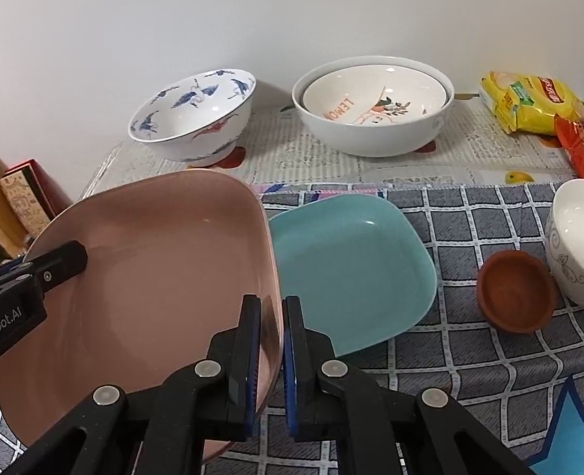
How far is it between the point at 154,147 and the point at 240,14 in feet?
0.762

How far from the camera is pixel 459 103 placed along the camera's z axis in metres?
0.414

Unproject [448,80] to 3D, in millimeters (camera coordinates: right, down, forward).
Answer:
(195, -188, 332)

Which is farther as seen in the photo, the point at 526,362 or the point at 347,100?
the point at 347,100

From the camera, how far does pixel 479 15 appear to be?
33.7cm

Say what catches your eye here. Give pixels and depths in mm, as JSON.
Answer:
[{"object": "checked cloth", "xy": [501, 365], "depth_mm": 186}, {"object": "teal plate", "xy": [348, 275], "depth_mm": 275}, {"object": "brown dish", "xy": [517, 291], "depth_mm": 215}]

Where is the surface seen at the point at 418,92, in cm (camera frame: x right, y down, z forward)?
(17.3, -19.0, 38.2)

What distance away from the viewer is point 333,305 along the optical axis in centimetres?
26.0

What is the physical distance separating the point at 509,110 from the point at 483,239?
20.3 centimetres

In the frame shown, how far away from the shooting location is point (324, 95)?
410 millimetres

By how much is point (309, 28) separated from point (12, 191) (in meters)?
0.782

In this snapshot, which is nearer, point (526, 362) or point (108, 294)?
point (108, 294)

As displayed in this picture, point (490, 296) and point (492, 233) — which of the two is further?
point (492, 233)

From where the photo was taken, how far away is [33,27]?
1.162 ft

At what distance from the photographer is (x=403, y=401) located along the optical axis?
0.232 feet

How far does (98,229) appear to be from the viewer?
6.57 inches

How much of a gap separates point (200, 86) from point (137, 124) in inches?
4.65

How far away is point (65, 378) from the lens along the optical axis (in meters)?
0.127
